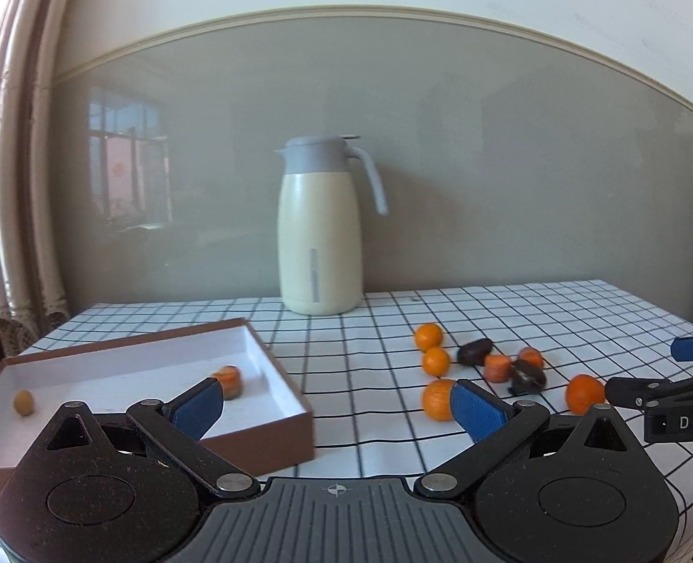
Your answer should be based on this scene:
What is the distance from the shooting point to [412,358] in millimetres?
402

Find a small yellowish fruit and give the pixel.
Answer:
[24, 402]

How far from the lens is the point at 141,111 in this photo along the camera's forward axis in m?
0.563

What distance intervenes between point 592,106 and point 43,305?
4.356 ft

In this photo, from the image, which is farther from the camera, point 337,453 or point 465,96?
point 465,96

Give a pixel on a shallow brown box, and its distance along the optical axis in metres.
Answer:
(291, 398), 0.269 metres

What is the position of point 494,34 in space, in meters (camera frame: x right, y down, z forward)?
(0.317, -0.531, 0.559)

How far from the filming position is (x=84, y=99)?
539 mm

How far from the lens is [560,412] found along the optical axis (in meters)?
0.269

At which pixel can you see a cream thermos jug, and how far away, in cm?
(321, 227), 50.6 cm

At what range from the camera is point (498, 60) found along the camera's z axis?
0.574 metres

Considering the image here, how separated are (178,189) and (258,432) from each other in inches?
21.71

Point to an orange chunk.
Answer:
(228,379)

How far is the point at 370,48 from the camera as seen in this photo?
56.4 centimetres

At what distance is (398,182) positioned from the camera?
2.059 ft

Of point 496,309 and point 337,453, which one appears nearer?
point 337,453

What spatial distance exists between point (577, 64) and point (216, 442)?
0.967 m

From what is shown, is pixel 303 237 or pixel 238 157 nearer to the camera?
pixel 303 237

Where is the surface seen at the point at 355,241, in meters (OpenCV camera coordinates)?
(0.014, -0.062, 0.541)

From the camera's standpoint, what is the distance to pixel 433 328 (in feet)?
1.337

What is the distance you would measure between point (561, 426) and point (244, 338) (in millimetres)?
382
